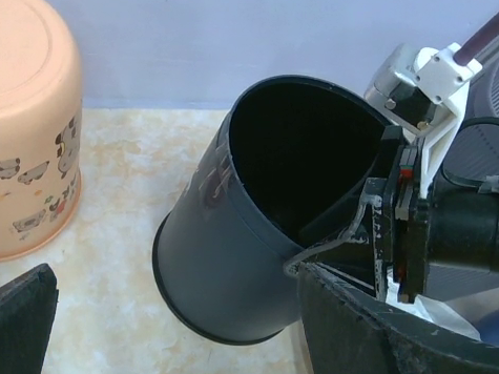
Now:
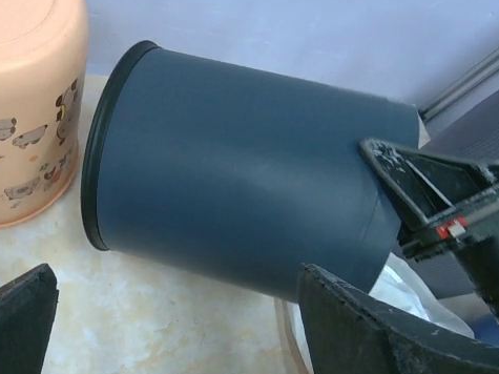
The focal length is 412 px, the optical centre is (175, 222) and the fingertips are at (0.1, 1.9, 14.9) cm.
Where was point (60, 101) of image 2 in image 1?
[59, 139]
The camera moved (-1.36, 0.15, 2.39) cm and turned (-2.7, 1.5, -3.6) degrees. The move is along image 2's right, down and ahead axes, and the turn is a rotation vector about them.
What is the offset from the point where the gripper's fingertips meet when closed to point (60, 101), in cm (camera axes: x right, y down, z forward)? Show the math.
In image 1: (59, 139)
Lens distortion: small
Corrected for the turn = (59, 139) rotated by (2.7, -1.5, 3.6) degrees = (52, 110)
Shift in y = 110 - 101 = 9 px, too small to triangulate
Depth ≈ 36.0 cm
Right of the camera = (x - centre x) * depth / focal length = (60 - 175) * 36.0 / 412 = -10.0 cm
Down from the camera = (y - centre y) * depth / focal length = (101 - 222) * 36.0 / 412 = -10.6 cm
From the fingertips = (right, down, depth) - fingertips = (-10.0, -10.6, 36.0) - (0.1, 1.9, 14.9) = (-10.1, -12.5, 21.1) cm
Is that point where the fingertips would close? no
